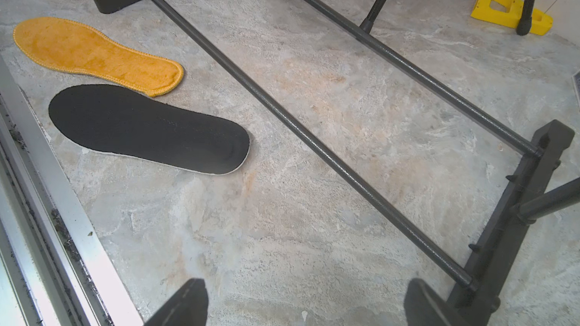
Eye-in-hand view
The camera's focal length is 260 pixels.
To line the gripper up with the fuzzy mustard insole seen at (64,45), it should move 0.322 m to the left and 0.046 m up.
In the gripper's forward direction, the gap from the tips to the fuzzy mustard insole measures 0.294 m.
